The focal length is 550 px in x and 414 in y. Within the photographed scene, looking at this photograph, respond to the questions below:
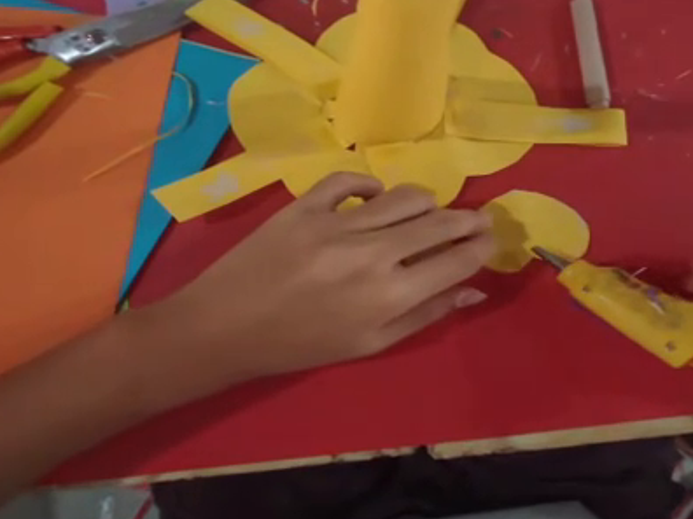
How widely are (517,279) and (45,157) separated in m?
0.270

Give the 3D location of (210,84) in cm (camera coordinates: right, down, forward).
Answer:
(-7.6, -13.1, 30.0)

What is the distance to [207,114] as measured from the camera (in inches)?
11.82

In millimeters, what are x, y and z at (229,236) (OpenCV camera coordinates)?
(-61, -19, 303)

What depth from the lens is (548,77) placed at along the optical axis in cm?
29.3

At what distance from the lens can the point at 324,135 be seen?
0.293 meters

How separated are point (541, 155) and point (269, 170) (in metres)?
0.149

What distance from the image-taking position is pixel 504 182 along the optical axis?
0.292 meters

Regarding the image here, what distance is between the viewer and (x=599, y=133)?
0.290 meters

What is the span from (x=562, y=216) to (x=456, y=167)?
6.7 cm

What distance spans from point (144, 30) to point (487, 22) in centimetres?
19.7

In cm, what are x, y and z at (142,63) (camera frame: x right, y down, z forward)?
(-11.5, -14.9, 30.4)

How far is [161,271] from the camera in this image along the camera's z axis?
30.7cm

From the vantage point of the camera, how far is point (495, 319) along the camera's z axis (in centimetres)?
29.4

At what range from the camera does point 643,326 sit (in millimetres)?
240

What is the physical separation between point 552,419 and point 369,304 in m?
0.139

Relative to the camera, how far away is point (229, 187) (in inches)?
11.41
